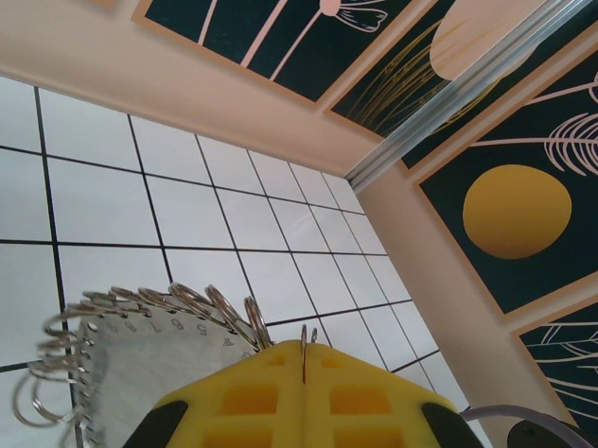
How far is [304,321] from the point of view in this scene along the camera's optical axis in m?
0.473

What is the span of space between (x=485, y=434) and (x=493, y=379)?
95 mm

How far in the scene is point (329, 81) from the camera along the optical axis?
2.011ft

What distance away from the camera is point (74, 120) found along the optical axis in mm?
407

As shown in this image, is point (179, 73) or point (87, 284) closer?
point (87, 284)

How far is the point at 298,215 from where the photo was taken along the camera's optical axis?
616 mm

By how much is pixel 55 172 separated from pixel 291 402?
0.380 m

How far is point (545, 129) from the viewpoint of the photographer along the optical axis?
0.671 metres

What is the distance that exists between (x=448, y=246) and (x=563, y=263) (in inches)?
7.75

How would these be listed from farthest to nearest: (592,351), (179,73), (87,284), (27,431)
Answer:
(592,351) > (179,73) > (87,284) > (27,431)

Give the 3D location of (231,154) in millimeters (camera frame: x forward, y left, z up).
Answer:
(581, 105, 108)

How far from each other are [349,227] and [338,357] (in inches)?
25.11

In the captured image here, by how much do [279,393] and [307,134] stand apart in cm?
67.2

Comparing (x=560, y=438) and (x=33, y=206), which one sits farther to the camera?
(x=33, y=206)

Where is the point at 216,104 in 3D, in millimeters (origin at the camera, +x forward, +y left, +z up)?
(555, 123, 178)

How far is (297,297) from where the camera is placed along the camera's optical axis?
0.493 metres

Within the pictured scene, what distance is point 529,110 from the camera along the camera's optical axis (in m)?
0.689

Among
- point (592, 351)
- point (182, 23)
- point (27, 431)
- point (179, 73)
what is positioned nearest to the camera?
point (27, 431)

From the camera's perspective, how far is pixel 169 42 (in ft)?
1.461

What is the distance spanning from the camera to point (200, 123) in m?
0.573

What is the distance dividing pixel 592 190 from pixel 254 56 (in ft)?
1.929

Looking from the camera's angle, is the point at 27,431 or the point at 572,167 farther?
the point at 572,167

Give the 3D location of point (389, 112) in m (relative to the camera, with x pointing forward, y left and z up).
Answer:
(0.754, -0.182, 0.226)
